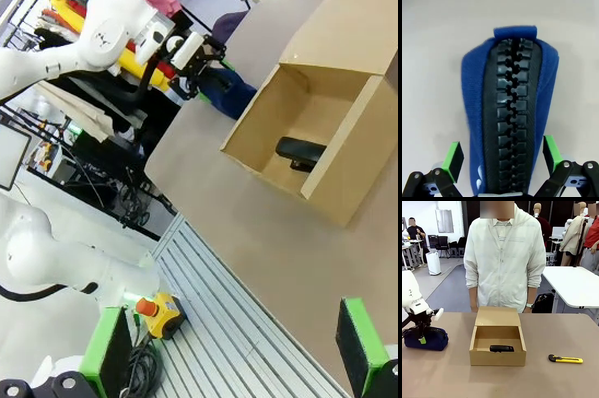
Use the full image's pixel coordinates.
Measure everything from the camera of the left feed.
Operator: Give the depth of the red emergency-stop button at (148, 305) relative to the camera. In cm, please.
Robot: 86.9cm
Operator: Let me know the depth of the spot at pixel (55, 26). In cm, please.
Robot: 173.7cm
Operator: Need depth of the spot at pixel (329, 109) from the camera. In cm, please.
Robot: 60.6cm
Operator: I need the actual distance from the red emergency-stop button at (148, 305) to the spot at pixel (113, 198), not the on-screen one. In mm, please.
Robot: 2721mm
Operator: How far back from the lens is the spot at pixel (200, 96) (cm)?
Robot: 103.3cm
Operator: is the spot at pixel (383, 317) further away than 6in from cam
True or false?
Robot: True
